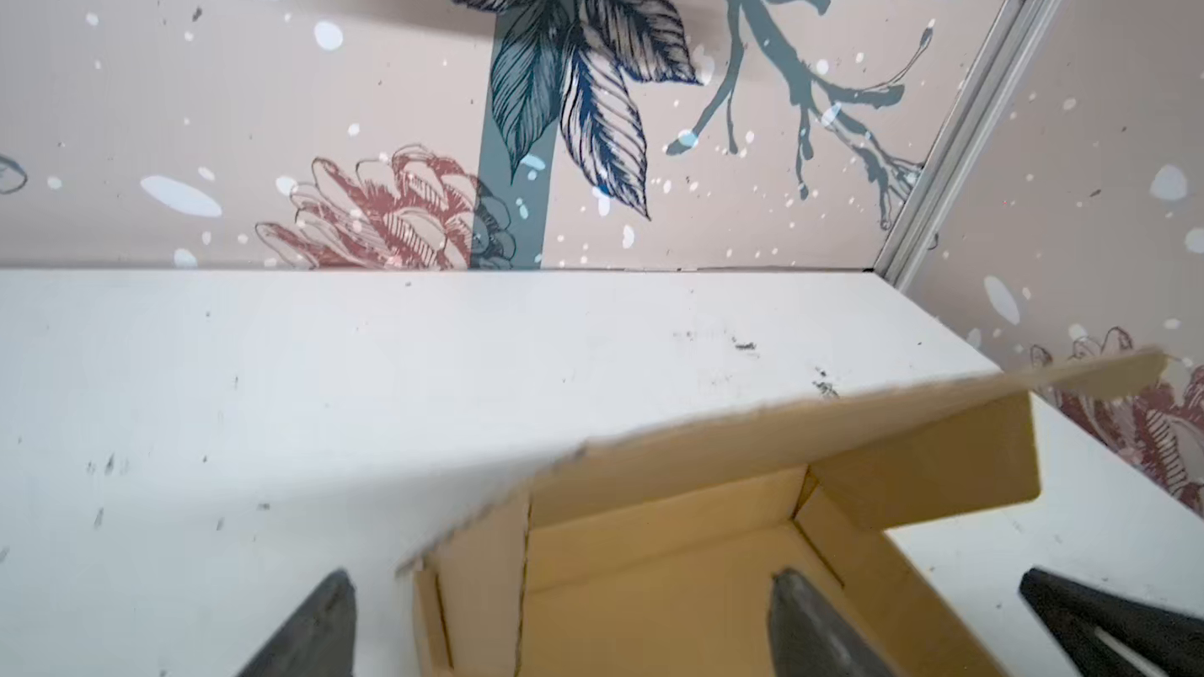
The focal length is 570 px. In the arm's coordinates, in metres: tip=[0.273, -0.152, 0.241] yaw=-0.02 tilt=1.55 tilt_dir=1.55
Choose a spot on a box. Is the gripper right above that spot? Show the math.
Box: at (592, 599)
Spot straight below the gripper: below the picture
Gap right in the picture ≈ 0.066 m
Gap up in the picture ≈ 0.153 m
Picture right, in the arm's axes = (cos(yaw), sin(yaw)) = (cos(-0.02), sin(-0.02)) = (1.000, -0.020)
Picture up, in the arm's axes = (-sin(yaw), cos(yaw)) = (0.020, 1.000)
Move = gap right × picture right + gap up × picture up = 0.066 × (1.000, -0.020) + 0.153 × (0.020, 1.000) = (0.069, 0.152) m
Goal = tip + move = (0.273, -0.152) + (0.069, 0.152) = (0.342, 0.000) m
Distance to move = √(0.069² + 0.152²) = 0.167 m
Lined up (within 0.02 m)? 0.167 ≥ 0.02, so no
